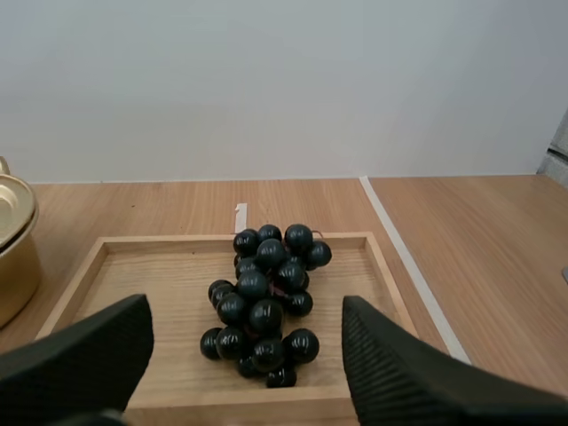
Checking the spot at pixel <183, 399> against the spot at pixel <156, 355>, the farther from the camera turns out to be the spot at pixel <156, 355>.
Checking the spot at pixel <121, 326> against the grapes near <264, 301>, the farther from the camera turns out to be the grapes near <264, 301>.
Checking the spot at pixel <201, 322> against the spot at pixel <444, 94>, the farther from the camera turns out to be the spot at pixel <444, 94>.
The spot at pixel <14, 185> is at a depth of 29.0 centimeters.
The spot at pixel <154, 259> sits 31.6 centimeters from the camera.
